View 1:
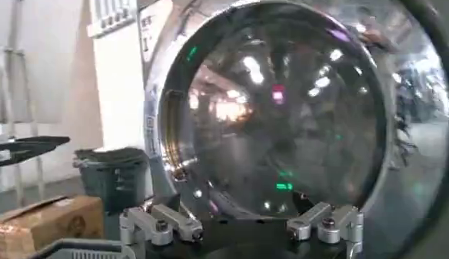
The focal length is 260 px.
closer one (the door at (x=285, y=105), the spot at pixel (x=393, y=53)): the spot at pixel (x=393, y=53)
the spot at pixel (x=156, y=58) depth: 538mm
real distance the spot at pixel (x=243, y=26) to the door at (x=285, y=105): 162mm
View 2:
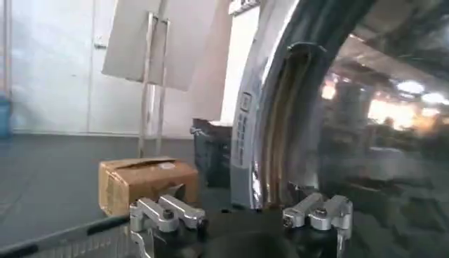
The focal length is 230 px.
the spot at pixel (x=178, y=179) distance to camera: 1127mm
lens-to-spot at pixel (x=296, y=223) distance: 132mm
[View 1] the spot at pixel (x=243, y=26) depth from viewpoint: 462mm
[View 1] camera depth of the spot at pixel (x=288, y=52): 427mm
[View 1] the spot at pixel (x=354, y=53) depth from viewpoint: 356mm
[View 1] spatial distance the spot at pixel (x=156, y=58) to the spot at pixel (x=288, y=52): 274mm
